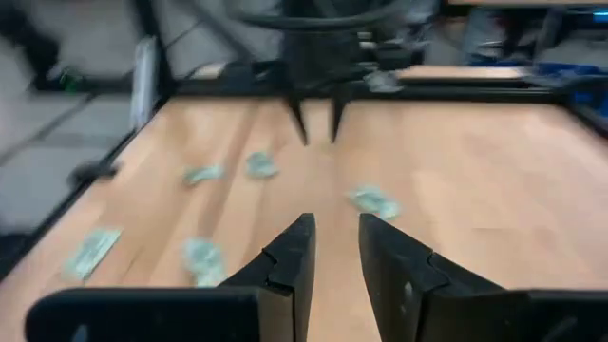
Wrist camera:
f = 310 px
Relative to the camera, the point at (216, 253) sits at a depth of 31.0cm.
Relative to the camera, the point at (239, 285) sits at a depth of 5.9cm.
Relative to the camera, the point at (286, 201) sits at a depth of 36.8cm.
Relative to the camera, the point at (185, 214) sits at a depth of 35.5cm.
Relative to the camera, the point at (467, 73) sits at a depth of 65.1cm.
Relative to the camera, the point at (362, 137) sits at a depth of 47.7cm.
